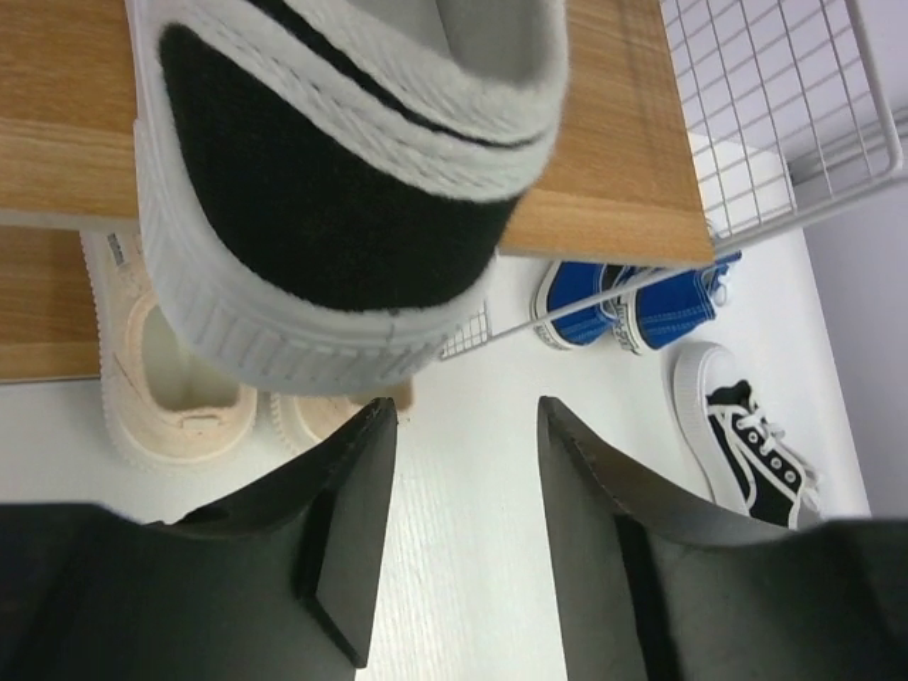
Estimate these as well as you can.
If the hand keeps moving straight where it points, how far until the fingertips are level with the beige shoe seen at [175, 412]? Report lengths in mm. Roughly is fine. Just the number.
58
Does the beige shoe seen at [175, 412] appear on the left or right relative to the tool tip?
left
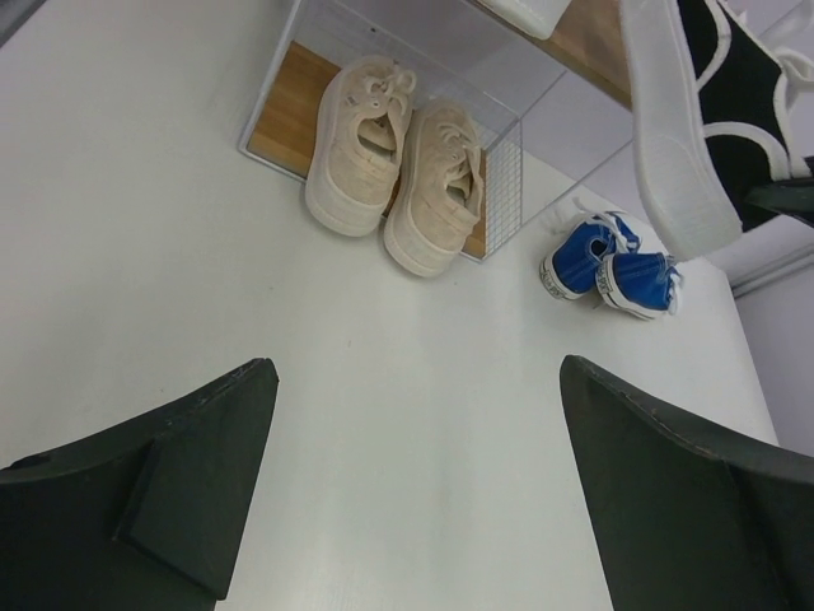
If the hand keeps moving straight where it points, how far until the fingertips are level with the beige shoe seen at [365, 107]? Report lengths in mm. Roughly is fine. Just the number.
373
Does the beige shoe seen at [365, 107] appear on the left or right relative to the tool tip?
left
